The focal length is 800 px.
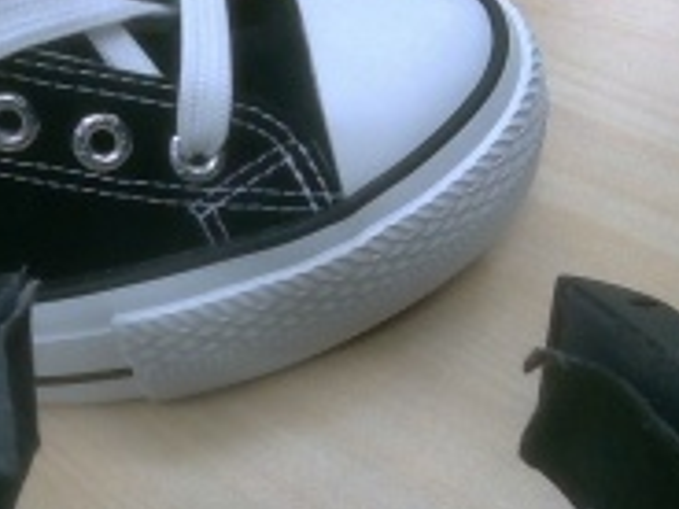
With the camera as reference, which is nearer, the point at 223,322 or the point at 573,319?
the point at 573,319

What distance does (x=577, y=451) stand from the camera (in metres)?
0.097

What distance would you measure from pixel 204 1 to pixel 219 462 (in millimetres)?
89

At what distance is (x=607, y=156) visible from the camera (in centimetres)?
20.9

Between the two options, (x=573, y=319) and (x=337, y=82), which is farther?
(x=337, y=82)

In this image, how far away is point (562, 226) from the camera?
19.6 cm

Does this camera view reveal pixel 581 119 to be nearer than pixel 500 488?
No

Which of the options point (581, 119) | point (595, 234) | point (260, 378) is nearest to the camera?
point (260, 378)

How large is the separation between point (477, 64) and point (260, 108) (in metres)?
0.044

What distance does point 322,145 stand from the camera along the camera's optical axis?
0.487ft

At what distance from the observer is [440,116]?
0.156 metres

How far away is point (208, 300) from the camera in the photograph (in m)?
0.145

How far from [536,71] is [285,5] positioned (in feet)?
0.169

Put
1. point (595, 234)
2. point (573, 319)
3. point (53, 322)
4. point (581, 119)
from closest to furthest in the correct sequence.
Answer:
point (573, 319) → point (53, 322) → point (595, 234) → point (581, 119)

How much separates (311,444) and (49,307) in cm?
5.8

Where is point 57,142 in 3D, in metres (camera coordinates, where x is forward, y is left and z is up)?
(0.136, 0.050, 0.020)

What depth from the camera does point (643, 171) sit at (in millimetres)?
206

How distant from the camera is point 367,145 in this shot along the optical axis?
15.1 centimetres

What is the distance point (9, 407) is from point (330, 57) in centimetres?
9.8

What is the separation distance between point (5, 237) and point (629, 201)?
0.466 ft

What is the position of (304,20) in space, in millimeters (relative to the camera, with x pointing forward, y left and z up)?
(160, 7, 46)

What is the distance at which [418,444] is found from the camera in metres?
0.162

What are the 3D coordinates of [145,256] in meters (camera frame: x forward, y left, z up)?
(0.145, 0.036, 0.000)
